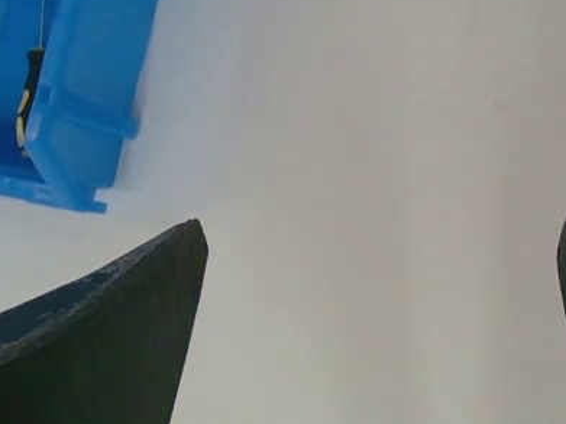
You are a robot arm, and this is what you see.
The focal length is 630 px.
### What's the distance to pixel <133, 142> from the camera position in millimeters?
About 496 millimeters from the camera.

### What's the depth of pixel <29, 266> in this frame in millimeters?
Close to 512 millimeters.

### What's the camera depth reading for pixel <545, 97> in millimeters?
Maybe 416 millimeters.

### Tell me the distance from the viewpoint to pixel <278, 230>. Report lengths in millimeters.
I'd estimate 462 millimeters.

